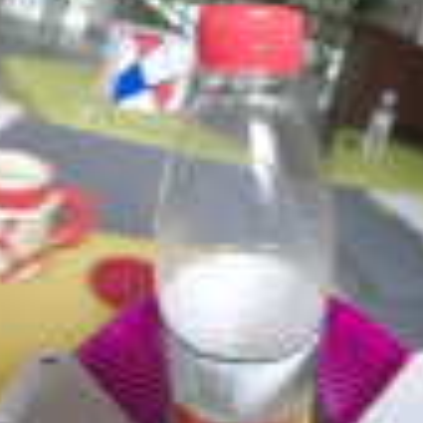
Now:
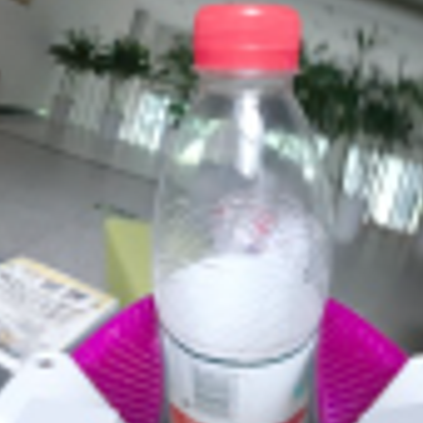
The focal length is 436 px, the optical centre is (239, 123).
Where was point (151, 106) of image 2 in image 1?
out of view
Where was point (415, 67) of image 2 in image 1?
out of view
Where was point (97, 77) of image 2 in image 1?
out of view
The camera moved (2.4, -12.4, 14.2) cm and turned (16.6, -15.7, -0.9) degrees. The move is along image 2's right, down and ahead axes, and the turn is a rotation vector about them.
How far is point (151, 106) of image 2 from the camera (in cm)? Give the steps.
Same point in image 1: out of view, so can't triangulate
Depth by eye ≈ 659.4 cm
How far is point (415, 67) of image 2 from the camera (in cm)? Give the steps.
Same point in image 1: out of view, so can't triangulate
Depth by eye ≈ 700.3 cm
